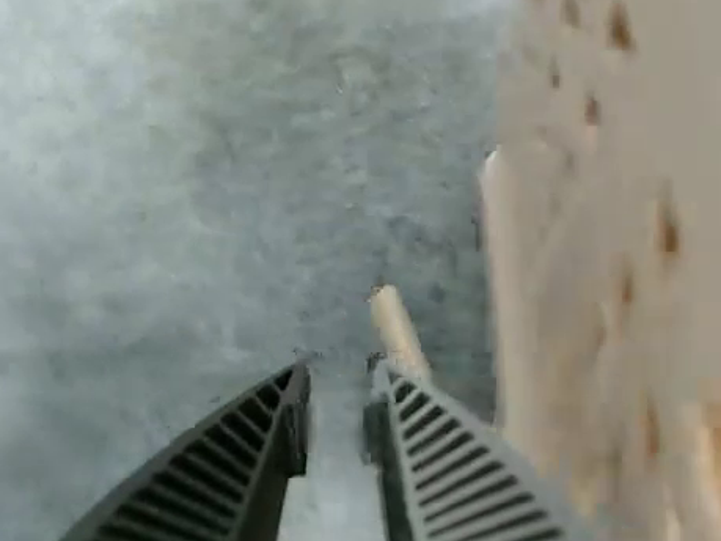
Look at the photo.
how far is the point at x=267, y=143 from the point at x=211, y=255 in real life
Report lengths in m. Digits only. 0.042
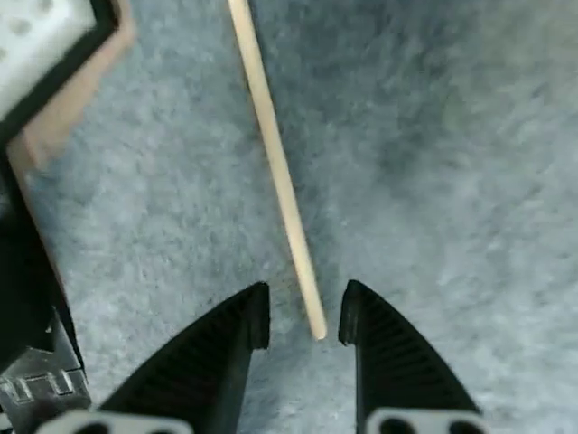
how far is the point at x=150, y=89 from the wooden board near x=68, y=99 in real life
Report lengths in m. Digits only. 0.028
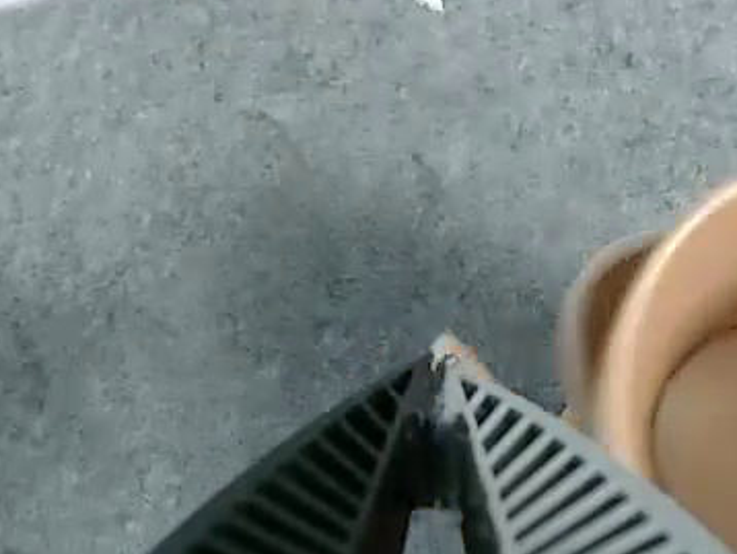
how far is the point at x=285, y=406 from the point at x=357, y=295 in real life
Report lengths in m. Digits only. 0.043
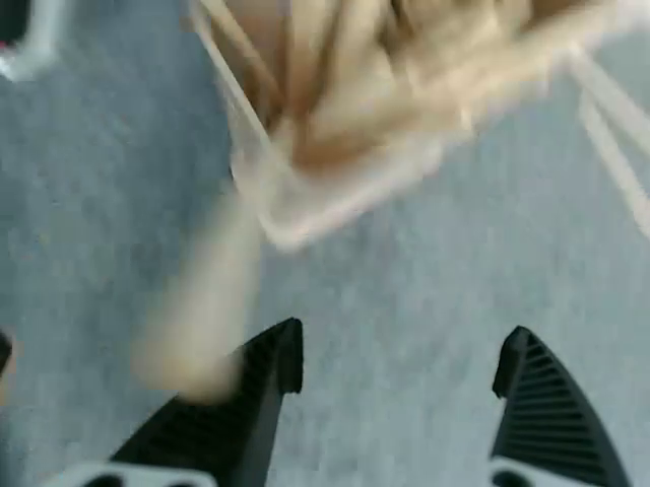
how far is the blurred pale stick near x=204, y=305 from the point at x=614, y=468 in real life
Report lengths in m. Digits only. 0.243
